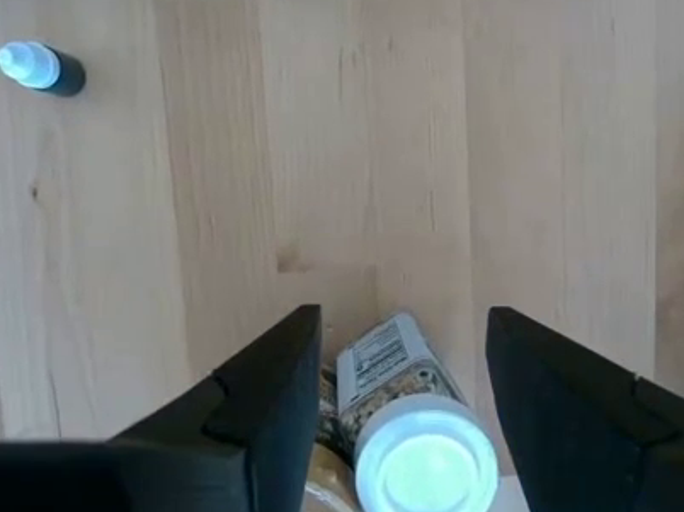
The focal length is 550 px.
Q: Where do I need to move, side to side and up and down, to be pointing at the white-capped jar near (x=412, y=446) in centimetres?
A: right 0.6 cm, then down 6.3 cm
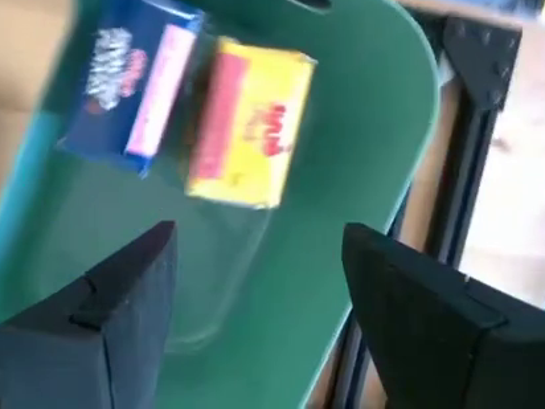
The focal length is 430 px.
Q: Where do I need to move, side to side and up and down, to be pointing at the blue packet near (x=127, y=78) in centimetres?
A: left 5.0 cm, then up 2.8 cm
